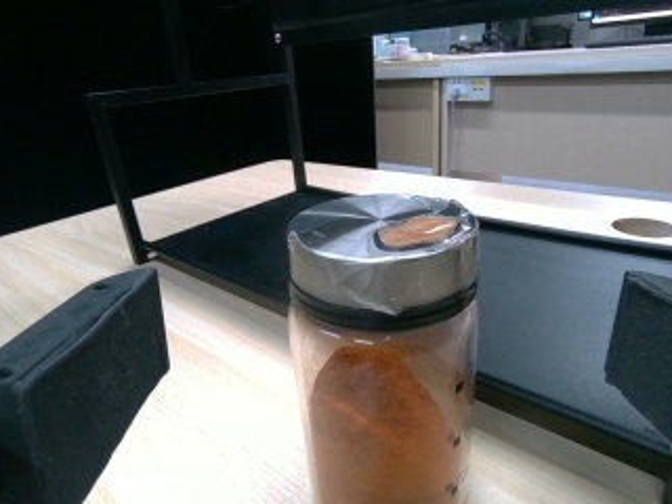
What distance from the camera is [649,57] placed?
127.1cm

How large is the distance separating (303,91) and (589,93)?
35.02 inches

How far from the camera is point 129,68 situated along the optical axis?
4.156 feet

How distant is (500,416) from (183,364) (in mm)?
187

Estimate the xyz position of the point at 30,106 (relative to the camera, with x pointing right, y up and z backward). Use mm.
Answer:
(-751, 359, -1123)

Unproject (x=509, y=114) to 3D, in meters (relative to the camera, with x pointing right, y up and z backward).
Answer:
(0.607, 0.482, -1.588)

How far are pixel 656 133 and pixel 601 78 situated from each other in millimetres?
229

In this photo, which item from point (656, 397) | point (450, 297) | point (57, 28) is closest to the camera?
point (656, 397)

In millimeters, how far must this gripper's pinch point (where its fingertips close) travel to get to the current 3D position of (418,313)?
30

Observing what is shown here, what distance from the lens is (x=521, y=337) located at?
26.3 centimetres

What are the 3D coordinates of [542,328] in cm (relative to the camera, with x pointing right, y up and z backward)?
(12.3, -4.6, -26.9)

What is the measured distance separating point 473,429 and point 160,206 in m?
0.498

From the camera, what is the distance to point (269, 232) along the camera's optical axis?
455 millimetres

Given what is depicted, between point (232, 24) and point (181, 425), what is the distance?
1507 mm

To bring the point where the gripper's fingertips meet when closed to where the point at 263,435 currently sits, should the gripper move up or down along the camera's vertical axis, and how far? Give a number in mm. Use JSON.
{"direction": "down", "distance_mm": 85}

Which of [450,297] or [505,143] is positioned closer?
[450,297]

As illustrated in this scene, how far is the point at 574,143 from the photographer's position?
58.71 inches

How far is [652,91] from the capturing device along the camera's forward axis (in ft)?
4.275

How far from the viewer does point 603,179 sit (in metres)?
1.476

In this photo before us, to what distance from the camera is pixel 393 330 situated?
136 mm

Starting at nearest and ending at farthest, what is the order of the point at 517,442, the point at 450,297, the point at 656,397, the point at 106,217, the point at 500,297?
1. the point at 656,397
2. the point at 450,297
3. the point at 517,442
4. the point at 500,297
5. the point at 106,217

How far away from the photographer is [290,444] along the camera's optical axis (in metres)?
0.221

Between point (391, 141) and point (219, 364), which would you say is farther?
point (391, 141)

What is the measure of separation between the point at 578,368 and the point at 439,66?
159.2cm

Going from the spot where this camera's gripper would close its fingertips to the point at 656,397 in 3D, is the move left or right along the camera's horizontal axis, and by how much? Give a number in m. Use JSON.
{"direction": "right", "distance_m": 0.047}

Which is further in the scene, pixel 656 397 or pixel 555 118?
pixel 555 118

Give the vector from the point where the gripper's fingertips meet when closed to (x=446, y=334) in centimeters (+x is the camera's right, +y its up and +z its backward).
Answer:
(2.4, -1.9, -3.0)
